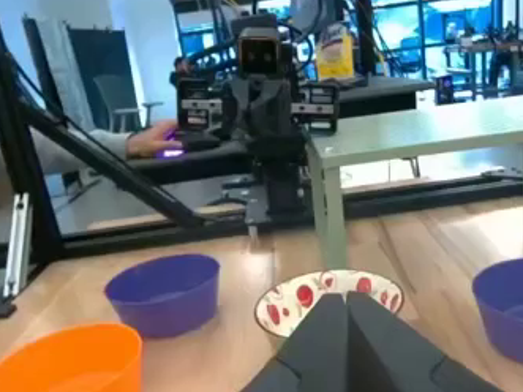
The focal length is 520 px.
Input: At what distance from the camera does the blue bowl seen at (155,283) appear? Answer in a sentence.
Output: From where the picture was taken, the blue bowl seen at (155,283) is about 56.2 cm away.
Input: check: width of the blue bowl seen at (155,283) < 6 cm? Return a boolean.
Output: false
